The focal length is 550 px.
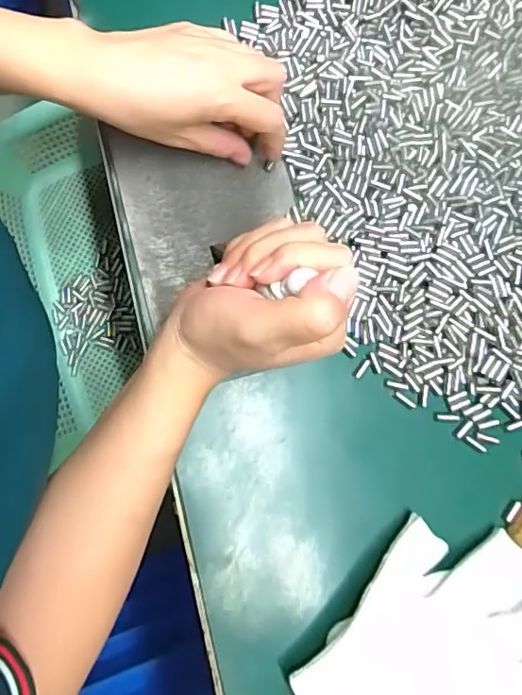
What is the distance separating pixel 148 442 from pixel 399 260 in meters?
0.194

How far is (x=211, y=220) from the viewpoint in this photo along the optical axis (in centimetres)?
34.8

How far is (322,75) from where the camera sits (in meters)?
0.352

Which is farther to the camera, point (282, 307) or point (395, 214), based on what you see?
point (395, 214)

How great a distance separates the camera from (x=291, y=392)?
14.04 inches

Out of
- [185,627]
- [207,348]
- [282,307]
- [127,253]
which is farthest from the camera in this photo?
[185,627]

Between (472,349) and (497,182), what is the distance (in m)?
0.110

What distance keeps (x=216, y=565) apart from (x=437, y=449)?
0.146 meters

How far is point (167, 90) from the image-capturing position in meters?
0.276

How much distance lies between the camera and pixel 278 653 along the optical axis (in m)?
0.341

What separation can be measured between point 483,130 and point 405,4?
0.108 meters

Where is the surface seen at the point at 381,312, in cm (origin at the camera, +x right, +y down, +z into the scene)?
(7.2, -2.9, 36.1)

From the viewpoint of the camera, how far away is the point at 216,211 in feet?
1.146

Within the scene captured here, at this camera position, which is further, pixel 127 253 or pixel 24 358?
pixel 127 253

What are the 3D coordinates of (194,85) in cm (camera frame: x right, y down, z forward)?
(-3.6, -14.7, 27.8)

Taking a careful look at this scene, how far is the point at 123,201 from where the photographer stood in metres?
0.336

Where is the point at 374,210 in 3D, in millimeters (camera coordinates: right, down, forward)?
(71, -94, 359)

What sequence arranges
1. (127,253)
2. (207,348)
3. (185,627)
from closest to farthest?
1. (207,348)
2. (127,253)
3. (185,627)

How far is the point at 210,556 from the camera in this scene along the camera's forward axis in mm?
338

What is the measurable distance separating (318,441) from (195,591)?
0.354ft

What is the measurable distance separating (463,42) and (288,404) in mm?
275

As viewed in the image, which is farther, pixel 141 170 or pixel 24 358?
pixel 141 170

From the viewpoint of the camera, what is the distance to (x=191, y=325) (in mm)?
269
